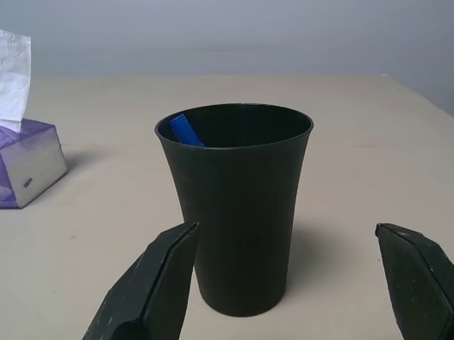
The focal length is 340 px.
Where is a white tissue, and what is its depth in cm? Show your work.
Location: (4, 49)
Edges: (6, 32), (6, 126)
Size in pixels = 126 - 32 = 94 px
Physical size ≈ 9.4 cm
Depth = focal length * physical size / size in pixels = 340 * 9.4 / 94 = 34.0 cm
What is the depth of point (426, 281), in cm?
8.8
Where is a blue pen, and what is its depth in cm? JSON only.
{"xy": [183, 129], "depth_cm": 19.3}
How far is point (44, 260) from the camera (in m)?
0.26
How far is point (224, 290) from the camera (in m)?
0.20
